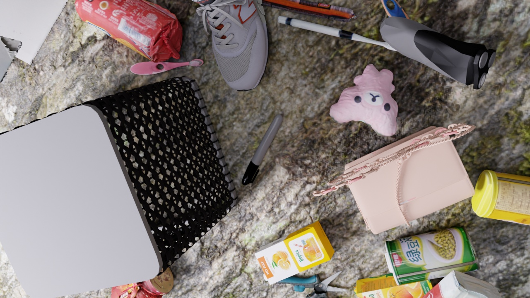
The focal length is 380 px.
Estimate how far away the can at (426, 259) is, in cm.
57.6
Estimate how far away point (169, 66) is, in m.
0.623
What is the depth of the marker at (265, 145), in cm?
62.8
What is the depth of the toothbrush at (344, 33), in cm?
55.2
